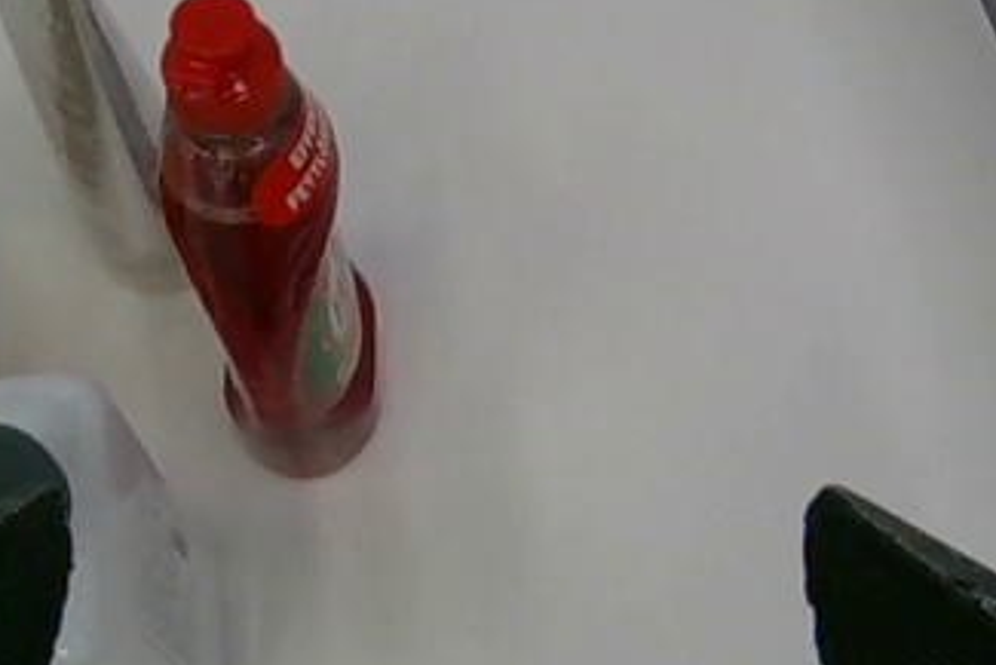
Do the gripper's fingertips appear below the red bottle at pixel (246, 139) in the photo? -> Yes.
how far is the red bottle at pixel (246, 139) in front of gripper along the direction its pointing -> 14.8 cm.
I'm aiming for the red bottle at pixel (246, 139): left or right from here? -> Left.
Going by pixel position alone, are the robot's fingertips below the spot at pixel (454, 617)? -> No.
